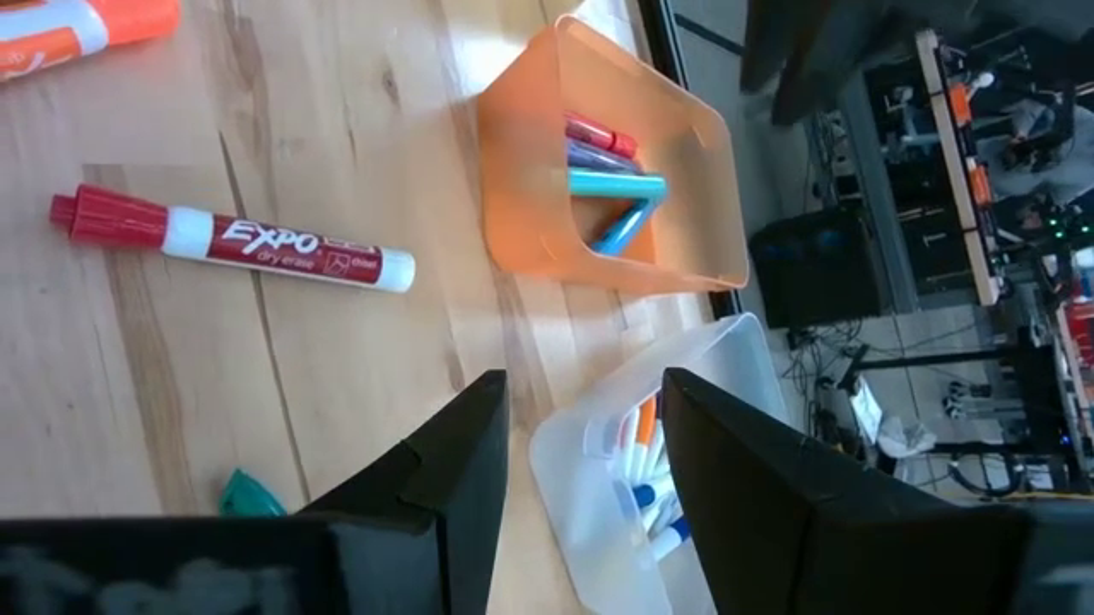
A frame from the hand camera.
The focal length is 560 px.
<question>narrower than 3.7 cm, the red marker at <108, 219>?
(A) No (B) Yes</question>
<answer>B</answer>
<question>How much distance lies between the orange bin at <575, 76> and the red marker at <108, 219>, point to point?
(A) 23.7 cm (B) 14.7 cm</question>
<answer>A</answer>
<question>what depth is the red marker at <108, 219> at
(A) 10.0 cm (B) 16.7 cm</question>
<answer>B</answer>
